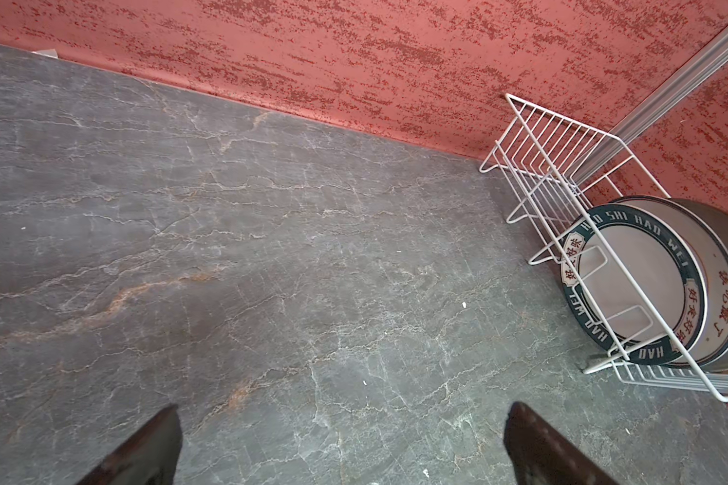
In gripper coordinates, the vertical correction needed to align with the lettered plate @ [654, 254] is 9.1 centimetres down.
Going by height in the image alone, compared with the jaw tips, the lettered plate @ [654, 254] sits higher.
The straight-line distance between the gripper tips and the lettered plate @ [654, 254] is 43.7 centimetres.
